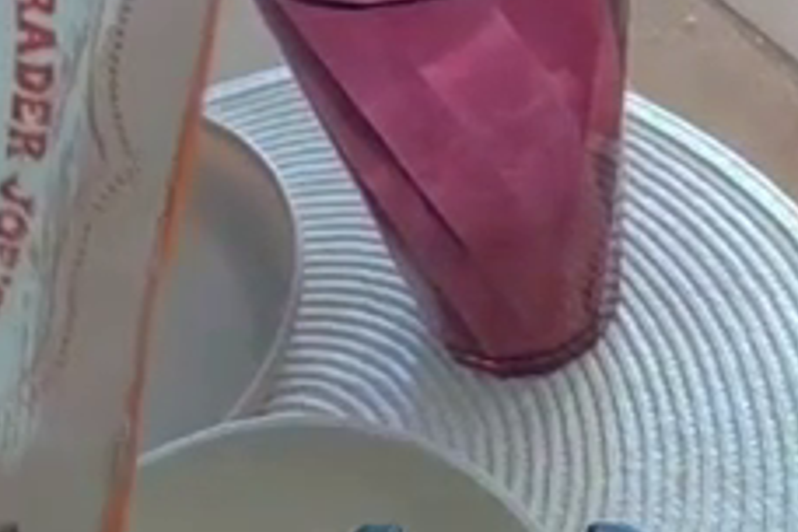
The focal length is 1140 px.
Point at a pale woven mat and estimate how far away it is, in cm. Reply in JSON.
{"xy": [768, 435], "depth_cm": 32.4}
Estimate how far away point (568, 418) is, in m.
0.341
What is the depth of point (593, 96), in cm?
26.4
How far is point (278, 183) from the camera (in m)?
0.409
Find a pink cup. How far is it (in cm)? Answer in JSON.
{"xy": [470, 64], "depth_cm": 23.9}
